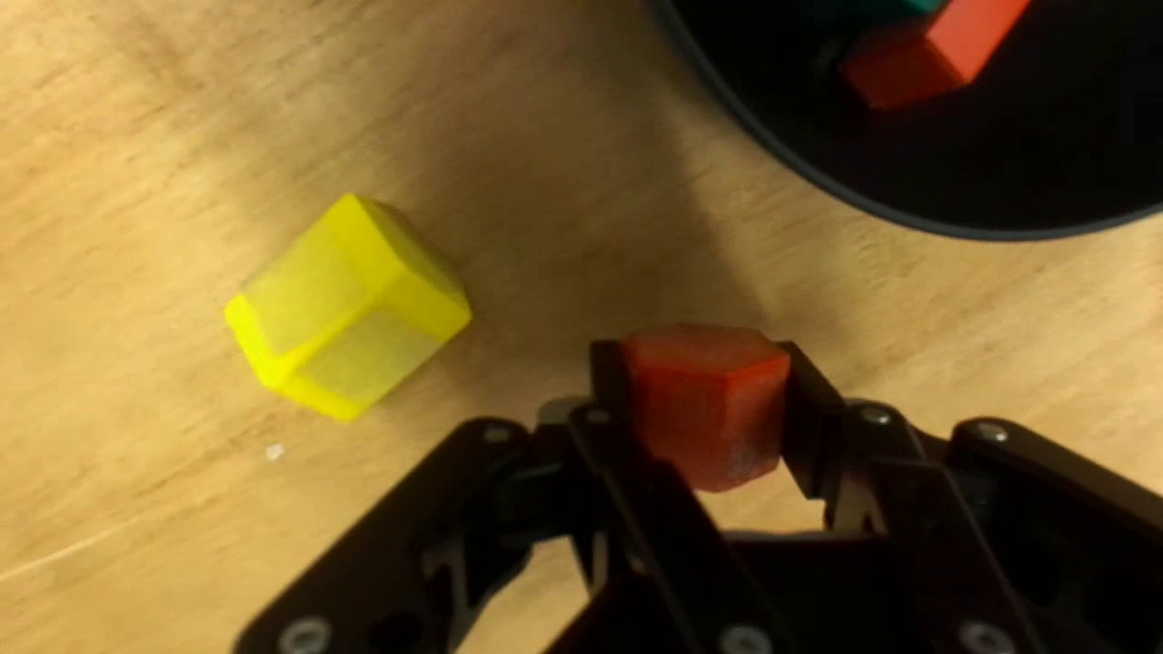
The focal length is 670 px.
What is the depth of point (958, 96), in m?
0.161
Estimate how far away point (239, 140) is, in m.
0.160
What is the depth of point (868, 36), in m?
0.158
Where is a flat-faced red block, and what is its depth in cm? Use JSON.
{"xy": [709, 371], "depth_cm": 14.1}
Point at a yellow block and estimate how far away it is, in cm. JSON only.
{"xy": [345, 314], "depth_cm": 14.1}
